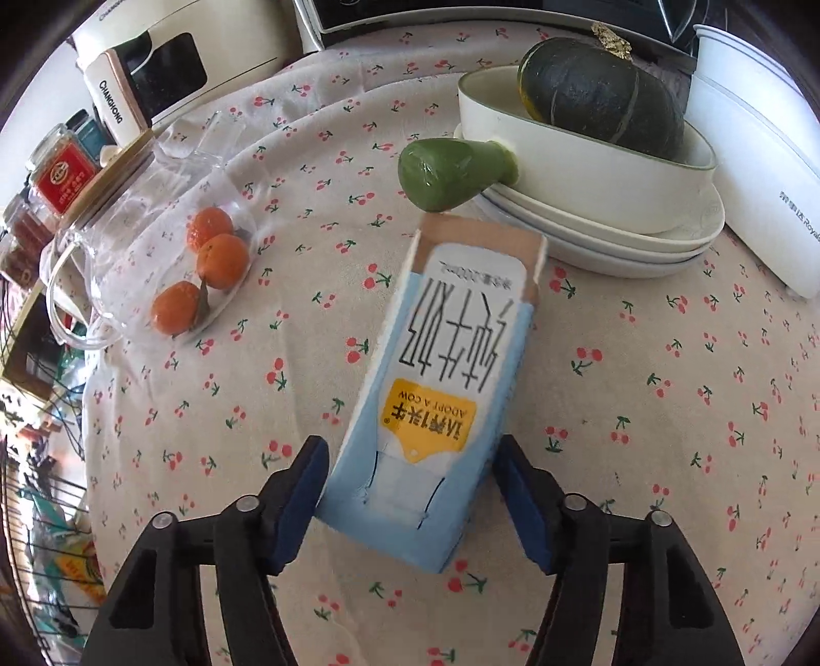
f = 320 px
> How far should the jaws open to grab the light-blue milk carton? Round it. Don't use digits.
five centimetres
> From the white bowl @ x=590, y=169, how far is the light-blue milk carton @ x=451, y=349? Round it. Don't use digits.
nine centimetres
